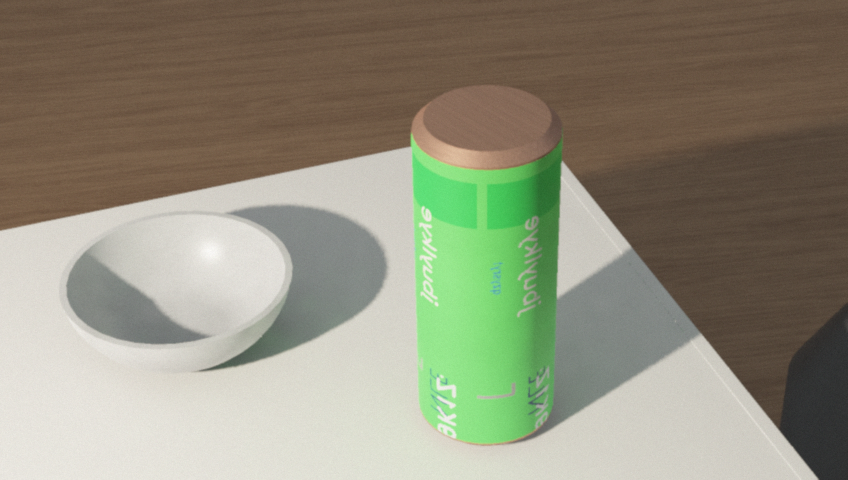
**Question:** As seen in the photo, which lies farther from the camera: point (173,293) or the can at (486,261)?
**Answer:** point (173,293)

**Question:** Who's closer to the camera, point (755,291) or point (575,31)?
**Answer:** point (755,291)

**Question:** Could you estimate how far the bowl at (176,289) is from the camera? No need to be exact.
**Answer:** 0.70m

**Question:** Which is closer to the camera if you compare point (602,250) and point (86,150)?
**Answer:** point (602,250)

